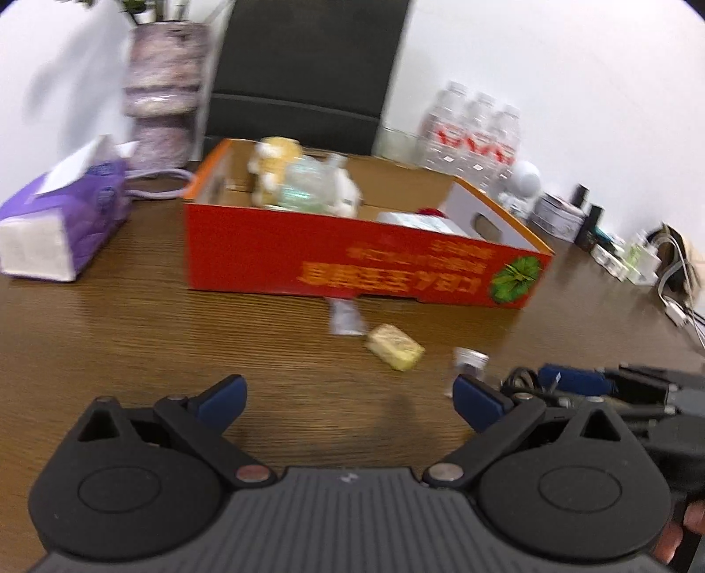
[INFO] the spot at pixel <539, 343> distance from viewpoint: 28.2 cm
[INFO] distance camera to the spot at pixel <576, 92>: 51.1 cm
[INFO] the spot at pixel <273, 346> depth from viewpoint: 21.1 cm
